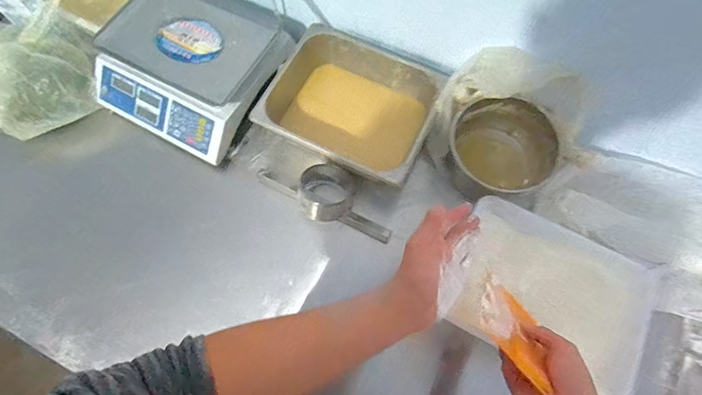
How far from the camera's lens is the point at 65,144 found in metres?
0.823

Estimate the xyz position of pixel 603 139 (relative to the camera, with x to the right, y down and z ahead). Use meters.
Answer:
(0.488, -0.112, 0.691)

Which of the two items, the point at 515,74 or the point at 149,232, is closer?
the point at 515,74

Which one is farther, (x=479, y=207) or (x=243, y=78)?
(x=243, y=78)

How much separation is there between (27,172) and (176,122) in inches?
17.27

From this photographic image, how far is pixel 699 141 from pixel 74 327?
3.983 feet

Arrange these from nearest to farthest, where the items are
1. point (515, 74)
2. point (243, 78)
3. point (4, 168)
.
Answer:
point (515, 74), point (243, 78), point (4, 168)

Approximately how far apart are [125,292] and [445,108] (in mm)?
724

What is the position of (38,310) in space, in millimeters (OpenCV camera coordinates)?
(-603, 219, 690)

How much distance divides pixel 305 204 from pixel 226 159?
0.728 feet

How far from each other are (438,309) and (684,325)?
1.915ft

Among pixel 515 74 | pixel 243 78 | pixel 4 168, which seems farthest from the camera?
pixel 4 168

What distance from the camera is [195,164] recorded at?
77.1 cm

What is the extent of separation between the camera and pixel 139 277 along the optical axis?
722 millimetres

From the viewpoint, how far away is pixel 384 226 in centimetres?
73.6

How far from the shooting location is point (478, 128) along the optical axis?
762 mm

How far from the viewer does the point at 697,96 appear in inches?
24.28

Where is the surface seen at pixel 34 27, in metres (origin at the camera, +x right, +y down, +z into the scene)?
(-0.638, -0.343, 0.721)

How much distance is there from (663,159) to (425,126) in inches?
17.86

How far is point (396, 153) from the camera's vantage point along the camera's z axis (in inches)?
30.16

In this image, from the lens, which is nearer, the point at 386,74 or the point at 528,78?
the point at 528,78

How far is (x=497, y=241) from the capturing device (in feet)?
2.193

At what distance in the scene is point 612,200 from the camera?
2.370 ft
